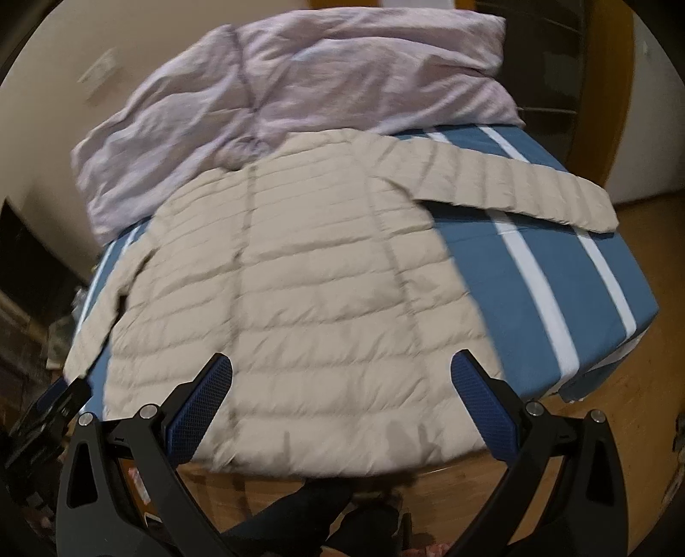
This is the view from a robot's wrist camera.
> Looking at this photo, what's the depth of the surface at (268, 97), in centimetres?
40.7 cm.
> Would you say the surface at (183, 265) is behind the surface at (214, 318), depth-wise, from the camera's view? Answer yes or no.
Yes.
> Depth-wise, which is further back, the surface at (213, 85) or the surface at (222, 466)?
The surface at (213, 85).
> camera distance: the surface at (418, 352) less than the surface at (357, 66)? Answer yes or no.
Yes.
> Q: distance between the surface at (214, 318) and the surface at (213, 85), in centimetres?
47.5 cm.
